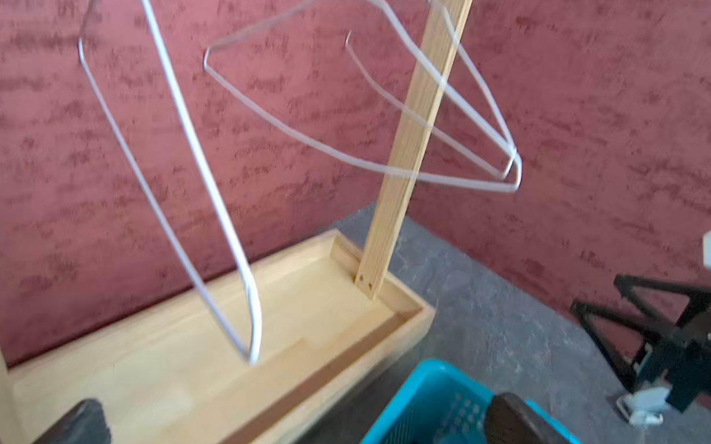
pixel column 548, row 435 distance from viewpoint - 3.4 inches
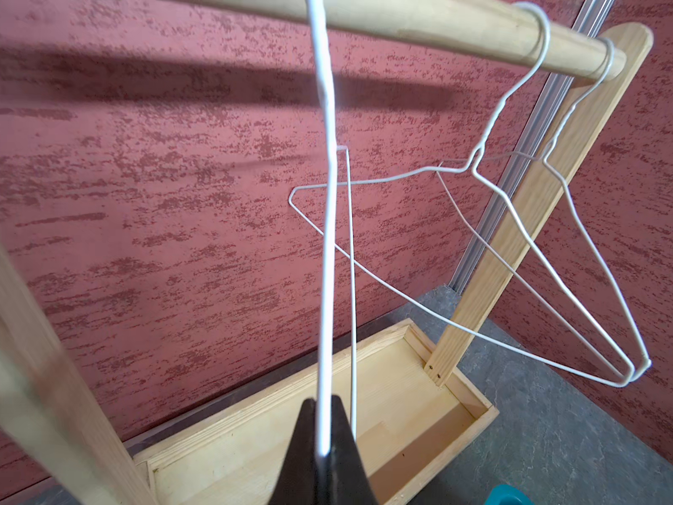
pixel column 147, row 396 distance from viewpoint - 16.8 inches
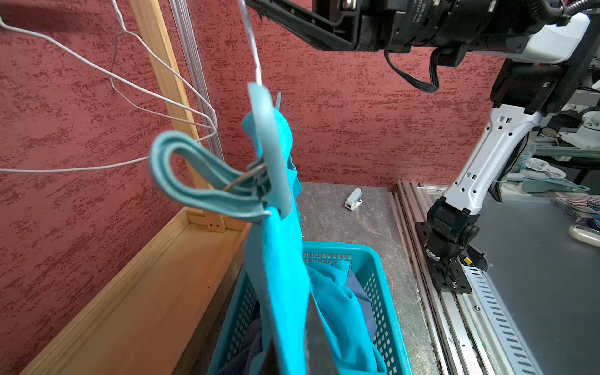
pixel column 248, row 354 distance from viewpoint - 11.5 inches
